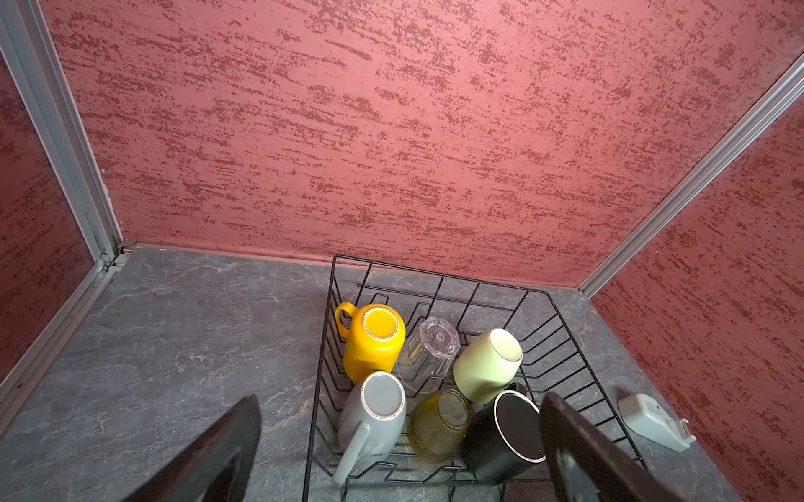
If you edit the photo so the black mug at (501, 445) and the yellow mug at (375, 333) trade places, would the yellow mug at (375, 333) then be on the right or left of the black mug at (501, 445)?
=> right
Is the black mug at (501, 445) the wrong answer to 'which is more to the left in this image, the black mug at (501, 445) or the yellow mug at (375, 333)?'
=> yes
